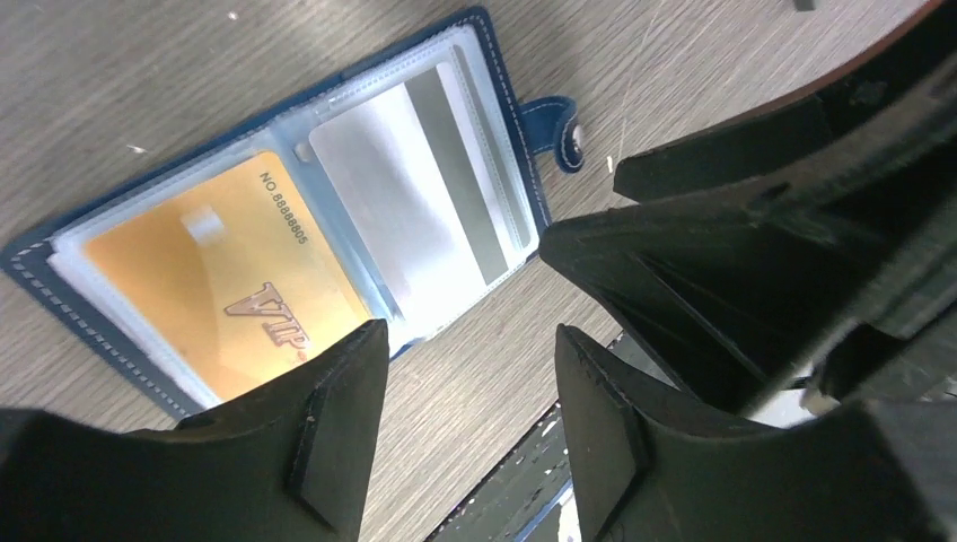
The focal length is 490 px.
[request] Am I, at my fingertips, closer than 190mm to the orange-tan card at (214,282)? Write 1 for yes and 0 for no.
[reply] 1
